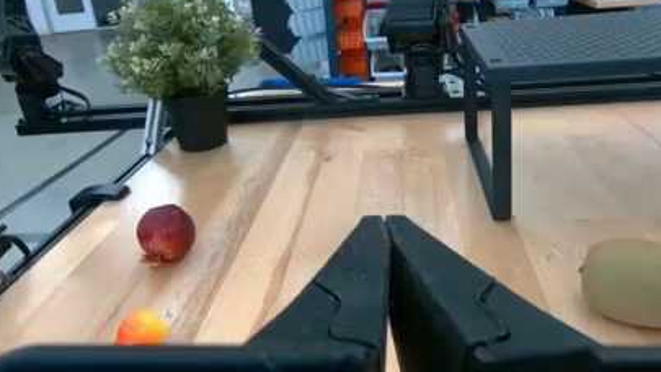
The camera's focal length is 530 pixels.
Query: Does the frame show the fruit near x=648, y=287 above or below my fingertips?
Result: below
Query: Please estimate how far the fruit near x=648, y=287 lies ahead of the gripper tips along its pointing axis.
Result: 16cm
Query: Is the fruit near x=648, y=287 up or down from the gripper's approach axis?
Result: down
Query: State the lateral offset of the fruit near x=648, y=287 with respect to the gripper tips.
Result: 18cm to the right
